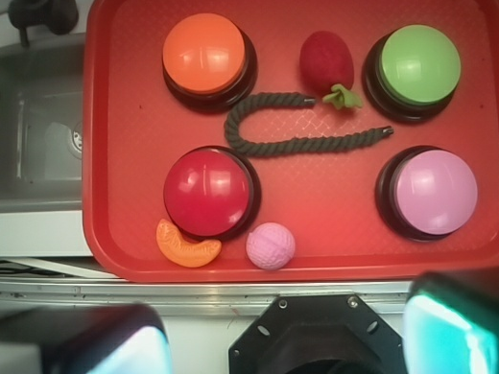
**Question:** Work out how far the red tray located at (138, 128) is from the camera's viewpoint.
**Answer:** That's 11.5 inches.

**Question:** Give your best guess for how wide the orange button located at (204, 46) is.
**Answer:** Just about 2.7 inches.

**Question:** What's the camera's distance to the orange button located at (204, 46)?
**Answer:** The depth is 10.2 inches.

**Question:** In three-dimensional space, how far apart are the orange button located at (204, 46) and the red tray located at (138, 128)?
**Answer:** It's about 3.9 inches.

